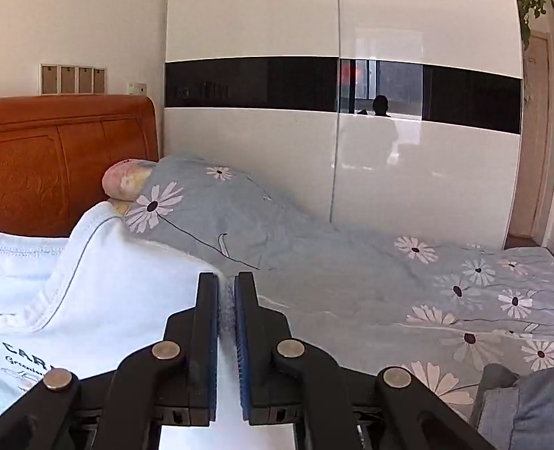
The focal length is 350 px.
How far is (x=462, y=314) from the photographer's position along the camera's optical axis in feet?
3.03

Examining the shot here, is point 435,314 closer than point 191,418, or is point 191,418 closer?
point 191,418

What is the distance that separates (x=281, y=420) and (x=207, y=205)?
122.2cm

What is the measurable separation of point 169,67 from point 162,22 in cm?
31.7

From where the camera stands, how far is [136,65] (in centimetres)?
169.9

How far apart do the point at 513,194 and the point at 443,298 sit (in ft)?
3.34

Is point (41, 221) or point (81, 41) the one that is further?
point (81, 41)

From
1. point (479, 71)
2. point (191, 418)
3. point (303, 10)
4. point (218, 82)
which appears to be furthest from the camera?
point (218, 82)

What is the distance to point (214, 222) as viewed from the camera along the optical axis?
123.6 centimetres

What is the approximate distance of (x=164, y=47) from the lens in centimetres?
188.4

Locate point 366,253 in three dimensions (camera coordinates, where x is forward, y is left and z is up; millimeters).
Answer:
(1345, -359, -117)

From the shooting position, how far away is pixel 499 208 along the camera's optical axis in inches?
63.46

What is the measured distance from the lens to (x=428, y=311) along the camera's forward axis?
3.119 ft

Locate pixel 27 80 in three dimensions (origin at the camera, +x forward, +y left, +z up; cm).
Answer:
(105.7, 101.7, 59.0)

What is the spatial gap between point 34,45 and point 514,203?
260.4 cm

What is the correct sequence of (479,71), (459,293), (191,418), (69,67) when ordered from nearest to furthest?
(191,418), (459,293), (69,67), (479,71)

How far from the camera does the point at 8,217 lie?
3.111 feet

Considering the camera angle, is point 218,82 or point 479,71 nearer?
point 479,71

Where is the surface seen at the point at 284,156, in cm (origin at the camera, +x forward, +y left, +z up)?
(187.8, -4.4, 37.6)

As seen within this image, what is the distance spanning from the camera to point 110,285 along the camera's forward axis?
0.12 m

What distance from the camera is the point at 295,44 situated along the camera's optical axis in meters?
1.67

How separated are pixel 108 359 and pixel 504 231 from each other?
79.91 inches

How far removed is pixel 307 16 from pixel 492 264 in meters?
1.51
